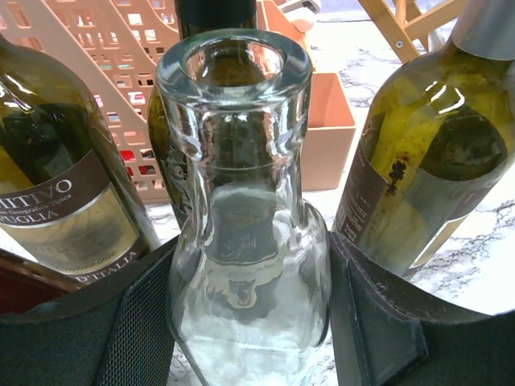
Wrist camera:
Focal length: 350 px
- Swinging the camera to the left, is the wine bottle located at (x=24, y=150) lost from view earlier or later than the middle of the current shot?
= later
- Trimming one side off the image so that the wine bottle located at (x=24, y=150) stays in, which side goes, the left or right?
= right
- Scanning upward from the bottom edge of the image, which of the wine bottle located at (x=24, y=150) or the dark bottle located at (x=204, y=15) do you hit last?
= the dark bottle
